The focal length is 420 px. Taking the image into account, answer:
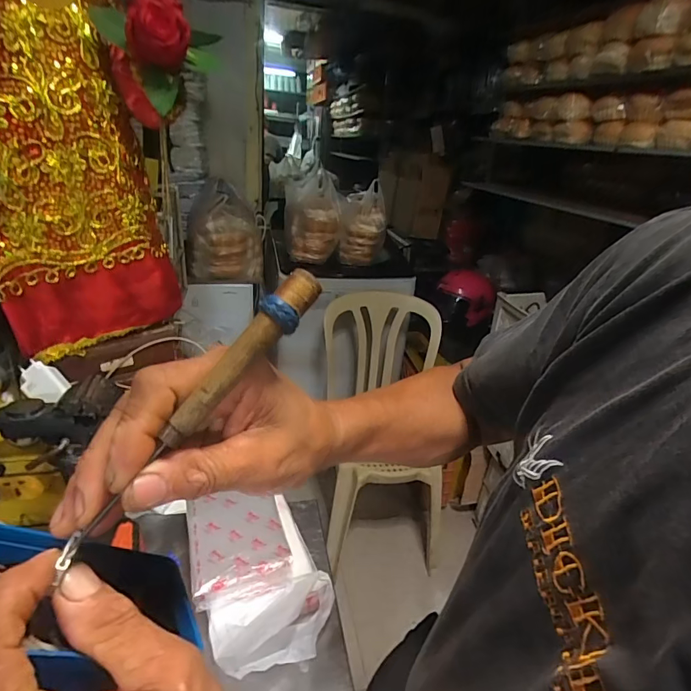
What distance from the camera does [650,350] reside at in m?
0.209

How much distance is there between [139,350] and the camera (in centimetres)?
71.8

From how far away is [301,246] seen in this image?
1.630 metres

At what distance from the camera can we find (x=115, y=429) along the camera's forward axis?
17.0cm

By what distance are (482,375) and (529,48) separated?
1.035 m

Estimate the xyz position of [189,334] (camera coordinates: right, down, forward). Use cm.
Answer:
(-47.9, -3.3, 129.5)

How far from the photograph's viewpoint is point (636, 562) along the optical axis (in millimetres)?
179

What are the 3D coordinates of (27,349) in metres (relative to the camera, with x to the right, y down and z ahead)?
(-0.472, 0.006, 0.626)

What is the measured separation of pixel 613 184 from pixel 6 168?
1.237 m

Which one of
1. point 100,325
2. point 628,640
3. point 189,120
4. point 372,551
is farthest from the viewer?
point 189,120

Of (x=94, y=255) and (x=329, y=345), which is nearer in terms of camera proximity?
(x=94, y=255)

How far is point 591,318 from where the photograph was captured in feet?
0.801

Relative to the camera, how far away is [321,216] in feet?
5.038

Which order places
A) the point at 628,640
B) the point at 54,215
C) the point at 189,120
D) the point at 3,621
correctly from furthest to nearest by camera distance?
the point at 189,120 → the point at 54,215 → the point at 628,640 → the point at 3,621

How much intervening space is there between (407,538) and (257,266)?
1198 mm

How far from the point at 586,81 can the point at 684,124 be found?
238 mm

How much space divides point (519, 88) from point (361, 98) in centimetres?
160.6

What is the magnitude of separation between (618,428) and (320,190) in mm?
1517

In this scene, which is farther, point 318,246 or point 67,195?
point 318,246

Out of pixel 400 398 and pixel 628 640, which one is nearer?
pixel 628 640

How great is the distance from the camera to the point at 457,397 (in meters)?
0.377

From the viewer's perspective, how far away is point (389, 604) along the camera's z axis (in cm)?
143.2

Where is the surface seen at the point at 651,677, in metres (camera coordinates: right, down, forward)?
(0.113, 0.123, 0.156)
